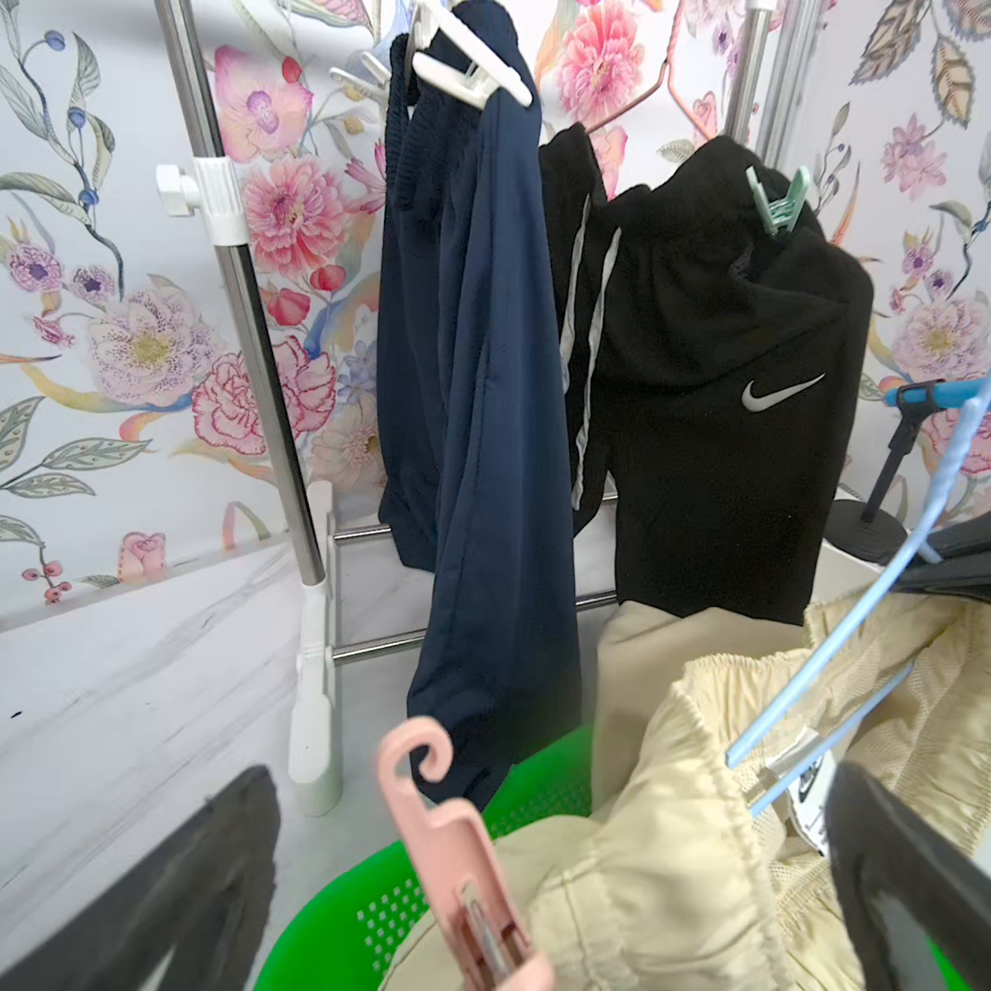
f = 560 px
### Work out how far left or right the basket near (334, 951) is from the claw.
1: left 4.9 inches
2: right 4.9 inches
1

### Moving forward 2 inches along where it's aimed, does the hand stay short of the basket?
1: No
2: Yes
2

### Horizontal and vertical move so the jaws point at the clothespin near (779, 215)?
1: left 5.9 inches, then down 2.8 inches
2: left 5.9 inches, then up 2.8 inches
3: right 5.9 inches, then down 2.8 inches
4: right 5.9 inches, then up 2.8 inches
4

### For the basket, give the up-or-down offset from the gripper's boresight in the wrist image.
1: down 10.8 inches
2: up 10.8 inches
1

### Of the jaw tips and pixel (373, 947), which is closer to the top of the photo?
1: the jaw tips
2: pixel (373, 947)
1

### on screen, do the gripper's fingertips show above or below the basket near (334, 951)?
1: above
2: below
1

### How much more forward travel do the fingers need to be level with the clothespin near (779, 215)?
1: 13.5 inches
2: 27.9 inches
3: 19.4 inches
1

